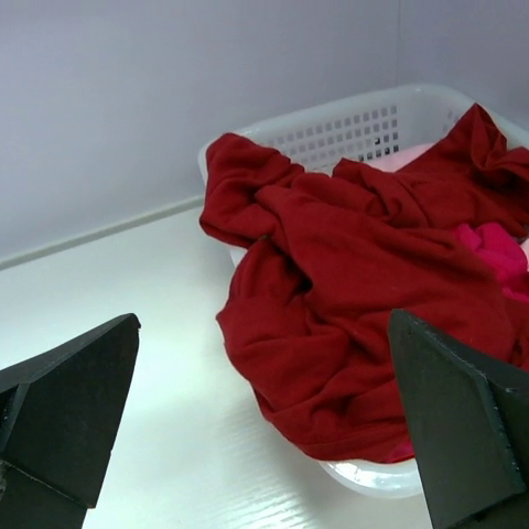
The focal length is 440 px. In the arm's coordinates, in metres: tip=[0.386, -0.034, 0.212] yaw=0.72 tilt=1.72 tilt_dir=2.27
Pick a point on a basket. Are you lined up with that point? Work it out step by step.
Basket: pixel (371, 126)
Spot straight below the gripper: (295, 431)
Error right in the image ≈ 0.088 m
Error up in the image ≈ 0.340 m
Image right, in the arm's axes = (cos(yaw), sin(yaw)) = (cos(0.72), sin(0.72)) = (0.752, 0.659)
Image up, in the arm's axes = (-sin(yaw), cos(yaw)) = (-0.659, 0.752)
Move = error right × image right + error up × image up = 0.088 × (0.752, 0.659) + 0.340 × (-0.659, 0.752) = (-0.158, 0.314) m
Goal = tip + move = (0.386, -0.034) + (-0.158, 0.314) = (0.228, 0.280) m
Distance to move = √((-0.158)² + 0.314²) = 0.352 m
Lined up (within 0.02 m)? 0.352 ≥ 0.02, so no
